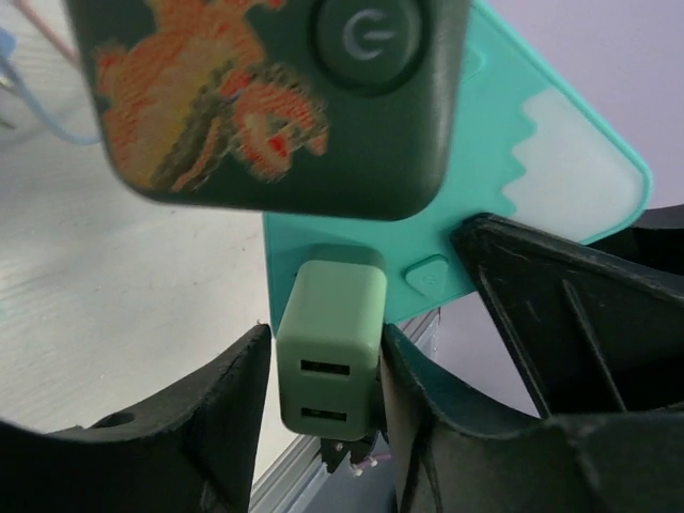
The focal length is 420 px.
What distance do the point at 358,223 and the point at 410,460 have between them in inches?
2.63

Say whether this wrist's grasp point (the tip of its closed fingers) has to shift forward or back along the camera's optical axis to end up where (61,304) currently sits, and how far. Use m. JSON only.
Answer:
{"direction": "forward", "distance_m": 0.044}

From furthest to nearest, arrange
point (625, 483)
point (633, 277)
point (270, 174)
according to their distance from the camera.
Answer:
point (633, 277) > point (270, 174) > point (625, 483)

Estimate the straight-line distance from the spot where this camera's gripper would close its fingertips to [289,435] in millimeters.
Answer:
286

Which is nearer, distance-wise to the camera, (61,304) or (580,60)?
(61,304)

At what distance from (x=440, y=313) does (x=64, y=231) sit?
2.197 feet

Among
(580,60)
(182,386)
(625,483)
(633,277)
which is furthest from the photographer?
(580,60)

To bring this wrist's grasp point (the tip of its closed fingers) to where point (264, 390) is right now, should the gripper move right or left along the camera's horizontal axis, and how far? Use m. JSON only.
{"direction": "left", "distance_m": 0.020}

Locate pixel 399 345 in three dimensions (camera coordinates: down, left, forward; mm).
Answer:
(24, -14, 118)

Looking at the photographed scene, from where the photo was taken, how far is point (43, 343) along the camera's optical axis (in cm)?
18.8

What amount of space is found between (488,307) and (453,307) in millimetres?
646

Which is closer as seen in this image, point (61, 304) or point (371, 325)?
point (371, 325)

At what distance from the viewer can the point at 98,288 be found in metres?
0.207

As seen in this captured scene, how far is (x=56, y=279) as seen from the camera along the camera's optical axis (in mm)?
188

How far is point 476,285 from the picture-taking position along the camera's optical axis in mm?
130

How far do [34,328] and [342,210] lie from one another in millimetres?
188

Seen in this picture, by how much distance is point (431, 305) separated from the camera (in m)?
0.142

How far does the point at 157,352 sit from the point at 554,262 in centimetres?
21.9

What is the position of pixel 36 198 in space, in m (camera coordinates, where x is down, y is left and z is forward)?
(-0.026, 0.134, 0.176)

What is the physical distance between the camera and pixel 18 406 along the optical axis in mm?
184

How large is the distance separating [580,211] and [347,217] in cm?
8.8

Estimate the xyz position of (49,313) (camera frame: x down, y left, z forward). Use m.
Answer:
(0.025, 0.137, 0.189)

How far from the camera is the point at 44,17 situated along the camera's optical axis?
0.551ft

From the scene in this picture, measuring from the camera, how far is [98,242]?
203 mm

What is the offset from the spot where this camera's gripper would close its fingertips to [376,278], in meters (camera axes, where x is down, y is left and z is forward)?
(-0.019, -0.016, -0.028)

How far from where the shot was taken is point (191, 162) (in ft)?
0.203

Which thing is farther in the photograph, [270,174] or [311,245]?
[311,245]
